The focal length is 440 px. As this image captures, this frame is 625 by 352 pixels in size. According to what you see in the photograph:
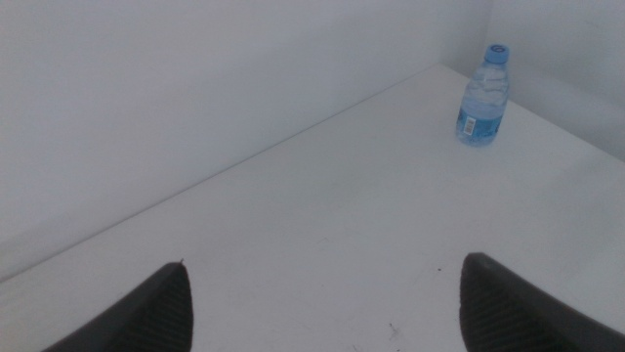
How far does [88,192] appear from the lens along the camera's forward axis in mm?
596

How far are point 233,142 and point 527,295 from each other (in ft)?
2.114

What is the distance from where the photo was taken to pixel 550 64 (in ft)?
2.819

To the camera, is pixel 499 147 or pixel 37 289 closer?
pixel 37 289

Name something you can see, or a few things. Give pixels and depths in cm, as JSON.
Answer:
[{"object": "bottle", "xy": [484, 96], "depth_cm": 64.6}]

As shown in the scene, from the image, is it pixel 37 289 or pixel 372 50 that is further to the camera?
pixel 372 50

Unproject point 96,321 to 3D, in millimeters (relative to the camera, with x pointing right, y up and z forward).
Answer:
(-42, -28, 87)

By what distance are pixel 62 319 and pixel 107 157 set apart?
20.9 cm

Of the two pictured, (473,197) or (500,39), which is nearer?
(473,197)

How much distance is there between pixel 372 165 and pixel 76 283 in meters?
0.462

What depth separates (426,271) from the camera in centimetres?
57.5

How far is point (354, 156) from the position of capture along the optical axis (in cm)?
74.5

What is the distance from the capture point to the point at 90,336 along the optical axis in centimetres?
8.1

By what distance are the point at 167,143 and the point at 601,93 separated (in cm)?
75.2

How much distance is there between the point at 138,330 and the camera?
0.087 m

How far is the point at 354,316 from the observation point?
53.9cm

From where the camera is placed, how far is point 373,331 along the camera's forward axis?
0.522m

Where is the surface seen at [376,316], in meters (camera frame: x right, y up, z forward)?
(0.078, -0.170, 0.539)
